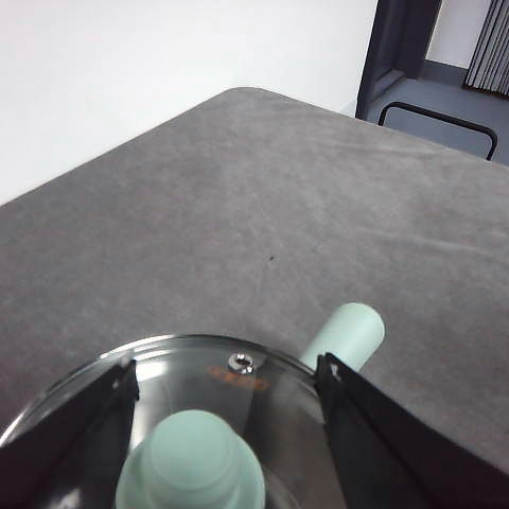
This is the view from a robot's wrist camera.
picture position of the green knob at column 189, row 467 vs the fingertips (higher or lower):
lower
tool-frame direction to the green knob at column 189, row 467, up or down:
down
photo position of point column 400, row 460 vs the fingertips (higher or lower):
lower
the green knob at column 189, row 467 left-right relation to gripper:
left
